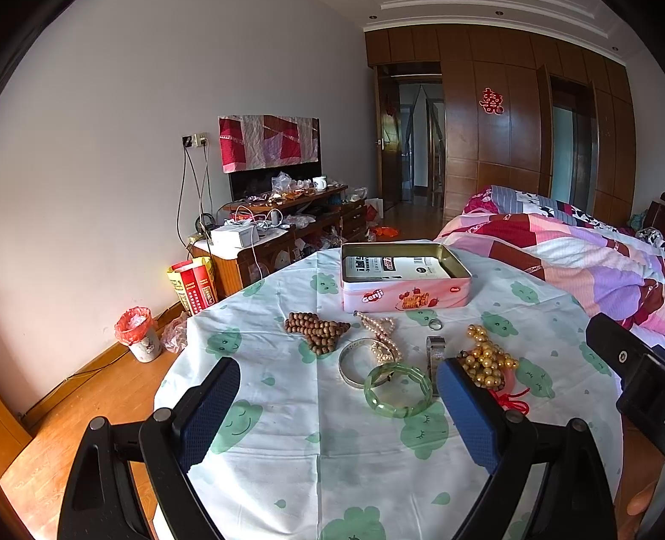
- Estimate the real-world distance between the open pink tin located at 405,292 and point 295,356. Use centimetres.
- 17.0 centimetres
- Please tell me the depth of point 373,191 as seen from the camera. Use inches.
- 126.0 inches
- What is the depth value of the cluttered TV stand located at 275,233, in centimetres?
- 135.8 centimetres
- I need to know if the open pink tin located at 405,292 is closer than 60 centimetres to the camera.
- yes
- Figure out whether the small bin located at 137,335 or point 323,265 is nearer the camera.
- point 323,265
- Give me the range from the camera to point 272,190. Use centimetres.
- 167.9 centimetres
